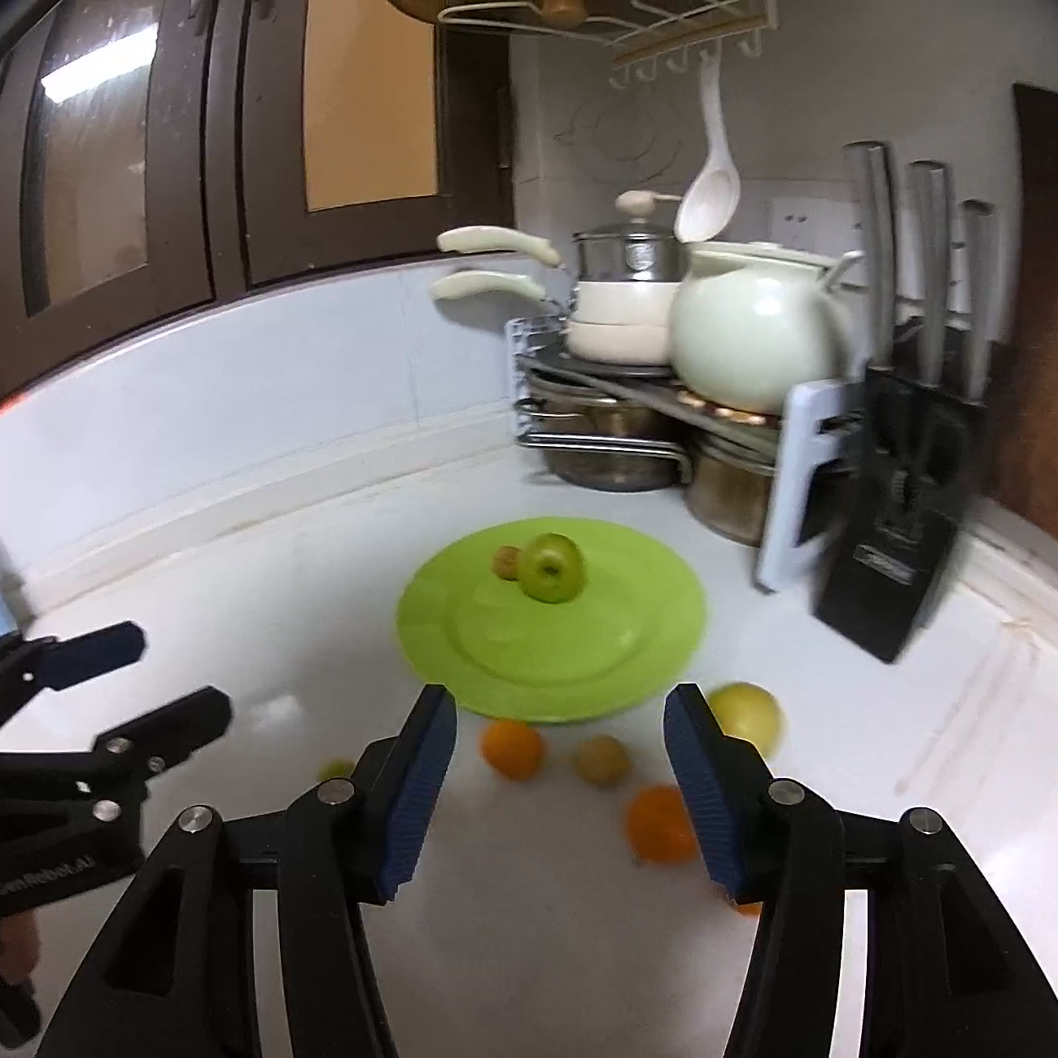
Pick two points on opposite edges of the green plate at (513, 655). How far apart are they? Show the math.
True size ≈ 21.6 cm
Endpoints: (396, 620), (704, 620)
Size in the image = 704 − 396 = 308 px
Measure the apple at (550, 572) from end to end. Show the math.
True size ≈ 5.0 cm
Endpoints: (550, 533), (550, 602)
Size in the image = 602 − 533 = 69 px
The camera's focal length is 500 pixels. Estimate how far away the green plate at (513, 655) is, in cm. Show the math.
Depth = focal length × true size ÷ size in the image = 500 × 21.6 ÷ 308 = 35.1 cm
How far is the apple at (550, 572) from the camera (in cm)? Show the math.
Depth = focal length × true size ÷ size in the image = 500 × 5.0 ÷ 69 = 36.2 cm
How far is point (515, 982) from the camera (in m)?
0.16
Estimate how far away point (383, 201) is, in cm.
47.6
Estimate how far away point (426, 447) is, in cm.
59.1
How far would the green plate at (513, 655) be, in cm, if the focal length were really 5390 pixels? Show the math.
Depth = focal length × true size ÷ size in the image = 5390 × 21.6 ÷ 308 = 378.0 cm
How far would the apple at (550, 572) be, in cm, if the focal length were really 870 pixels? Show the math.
Depth = focal length × true size ÷ size in the image = 870 × 5.0 ÷ 69 = 63.0 cm
